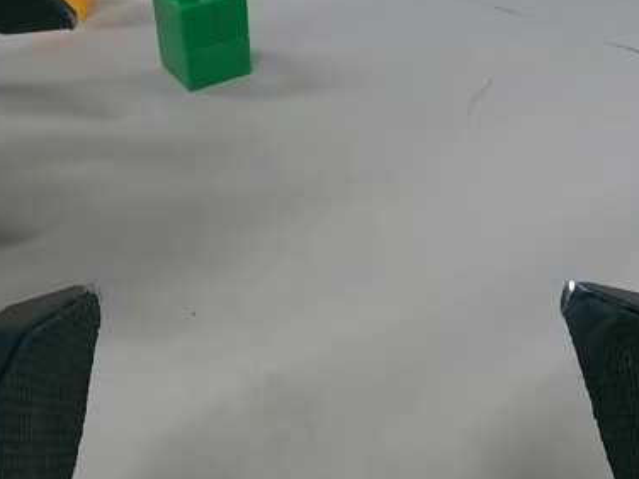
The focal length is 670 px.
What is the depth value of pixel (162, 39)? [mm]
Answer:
281 mm
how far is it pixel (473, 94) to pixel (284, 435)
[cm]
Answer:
17.2 cm
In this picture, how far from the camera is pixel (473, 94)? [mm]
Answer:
274 mm
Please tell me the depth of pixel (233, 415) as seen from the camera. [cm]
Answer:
16.0 cm
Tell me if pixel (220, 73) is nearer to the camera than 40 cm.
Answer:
yes
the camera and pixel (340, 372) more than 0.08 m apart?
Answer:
yes
